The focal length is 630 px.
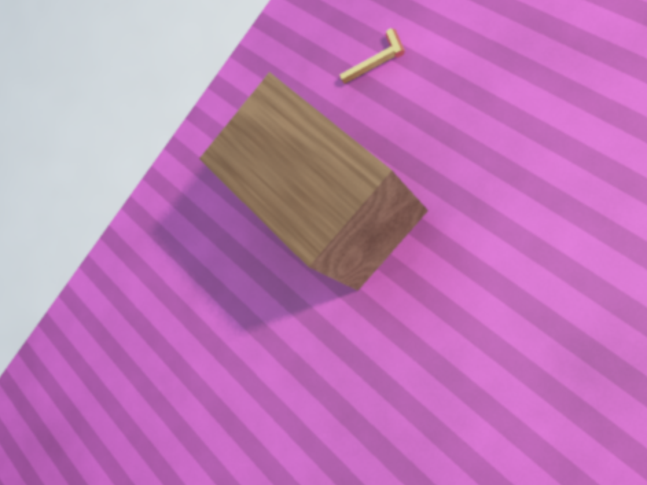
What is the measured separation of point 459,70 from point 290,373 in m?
0.16

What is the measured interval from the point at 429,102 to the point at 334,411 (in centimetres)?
15.1

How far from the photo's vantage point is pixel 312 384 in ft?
0.96

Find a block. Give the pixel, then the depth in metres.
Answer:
(313, 184), 0.254 metres

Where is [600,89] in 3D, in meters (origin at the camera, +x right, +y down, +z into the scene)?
(0.118, -0.065, 0.273)

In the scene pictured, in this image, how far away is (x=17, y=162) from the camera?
41.5cm

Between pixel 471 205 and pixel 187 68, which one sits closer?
pixel 471 205

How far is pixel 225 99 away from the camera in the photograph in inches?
13.94

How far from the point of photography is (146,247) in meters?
0.35

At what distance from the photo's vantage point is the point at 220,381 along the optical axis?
31.3cm

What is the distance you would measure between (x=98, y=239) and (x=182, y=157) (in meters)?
0.07

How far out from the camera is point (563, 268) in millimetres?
261

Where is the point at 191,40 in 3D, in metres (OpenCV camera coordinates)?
(-0.079, -0.120, 0.377)

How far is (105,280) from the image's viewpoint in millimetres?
358

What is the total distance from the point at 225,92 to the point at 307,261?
0.15 meters

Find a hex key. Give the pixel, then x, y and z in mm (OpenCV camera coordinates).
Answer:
(378, 58), at (27, -91, 315)

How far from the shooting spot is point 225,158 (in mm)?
275
